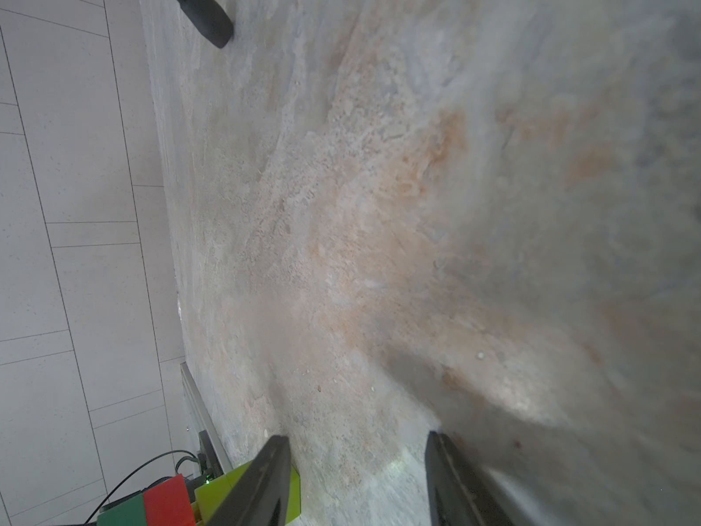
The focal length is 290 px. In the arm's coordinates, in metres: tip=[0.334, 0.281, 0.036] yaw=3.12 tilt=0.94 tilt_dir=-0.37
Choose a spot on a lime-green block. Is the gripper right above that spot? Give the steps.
Lime-green block: at (213, 492)
Where the gripper would land: (404, 419)
Offset right in the picture ~ -0.117 m
Offset up in the picture ~ -0.094 m
Picture right, in the arm's axes = (cos(yaw), sin(yaw)) = (cos(3.12), sin(3.12)) = (-1.000, 0.022)
Picture up, in the arm's axes = (-sin(yaw), cos(yaw)) = (-0.022, -1.000)
Move = offset right * picture right + offset up * picture up = -0.117 * (-1.000, 0.022) + (-0.094) * (-0.022, -1.000) = (0.119, 0.091) m
Goal = tip + move = (0.334, 0.281) + (0.119, 0.091) = (0.453, 0.372) m
Distance to move = sqrt(0.119**2 + 0.091**2) = 0.150 m
Lined up (within 0.02 m)? 0.150 >= 0.02, so no
